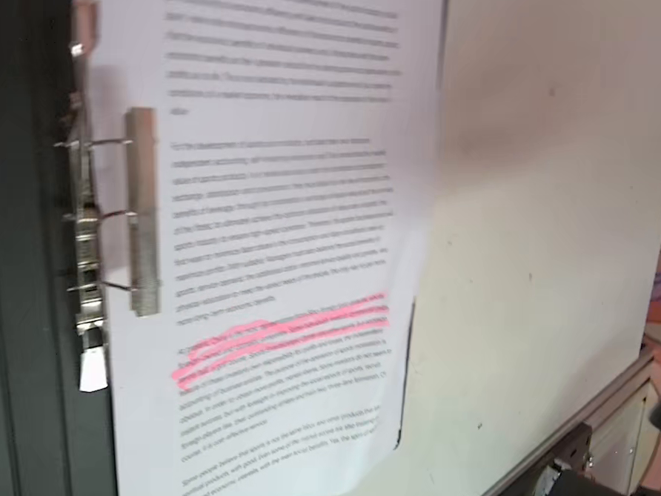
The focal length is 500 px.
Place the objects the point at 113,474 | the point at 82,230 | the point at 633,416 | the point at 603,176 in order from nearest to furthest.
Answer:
the point at 82,230 → the point at 113,474 → the point at 603,176 → the point at 633,416

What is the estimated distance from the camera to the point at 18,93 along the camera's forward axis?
5.96 inches

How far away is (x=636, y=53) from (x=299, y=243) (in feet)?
1.366

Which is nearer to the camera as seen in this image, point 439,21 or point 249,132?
point 249,132

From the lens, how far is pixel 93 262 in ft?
0.587

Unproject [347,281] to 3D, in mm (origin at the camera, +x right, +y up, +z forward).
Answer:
(7, -18, 294)

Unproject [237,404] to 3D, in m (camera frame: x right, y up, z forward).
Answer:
(-0.048, -0.075, 0.247)

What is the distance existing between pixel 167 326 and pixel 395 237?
15.7 cm

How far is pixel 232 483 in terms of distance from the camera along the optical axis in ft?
0.828

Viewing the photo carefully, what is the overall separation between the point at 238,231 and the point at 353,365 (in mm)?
118

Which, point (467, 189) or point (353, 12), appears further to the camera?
point (467, 189)

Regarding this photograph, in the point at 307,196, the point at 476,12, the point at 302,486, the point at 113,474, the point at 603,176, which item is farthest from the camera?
the point at 603,176

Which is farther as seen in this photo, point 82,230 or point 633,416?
point 633,416

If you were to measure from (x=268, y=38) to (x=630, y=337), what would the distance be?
620 millimetres

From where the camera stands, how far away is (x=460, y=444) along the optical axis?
0.436 m

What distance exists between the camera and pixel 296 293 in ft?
0.869

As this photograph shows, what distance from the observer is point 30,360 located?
165mm

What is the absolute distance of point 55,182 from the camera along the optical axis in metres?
0.164

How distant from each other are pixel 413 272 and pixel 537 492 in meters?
0.327

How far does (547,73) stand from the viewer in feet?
1.395

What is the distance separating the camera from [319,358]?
287 mm

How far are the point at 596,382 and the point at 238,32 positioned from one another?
0.581m

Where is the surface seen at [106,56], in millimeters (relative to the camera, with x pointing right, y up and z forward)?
(-82, 66, 173)
